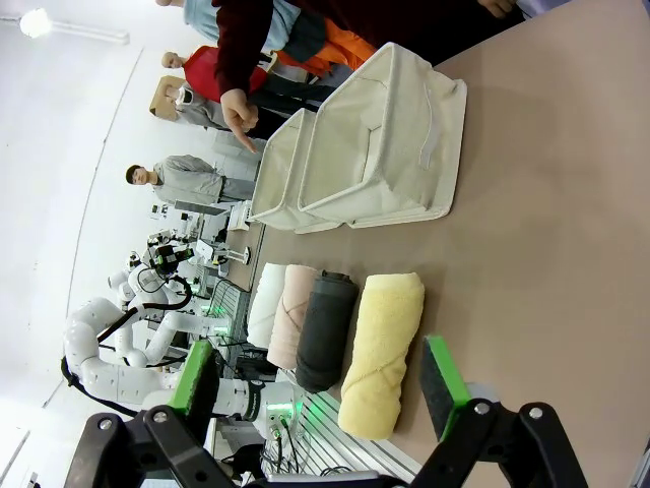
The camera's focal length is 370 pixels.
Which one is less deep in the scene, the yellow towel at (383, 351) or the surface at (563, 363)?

The surface at (563, 363), I think.

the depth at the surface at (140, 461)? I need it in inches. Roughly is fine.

Maybe 3 inches.

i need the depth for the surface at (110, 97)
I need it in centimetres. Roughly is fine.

The surface at (110, 97) sits about 376 centimetres away.

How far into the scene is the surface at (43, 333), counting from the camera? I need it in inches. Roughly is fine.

It's roughly 133 inches from the lens.

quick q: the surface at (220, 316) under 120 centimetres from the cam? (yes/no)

No.

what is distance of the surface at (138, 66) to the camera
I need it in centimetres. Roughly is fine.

I'd estimate 389 centimetres.

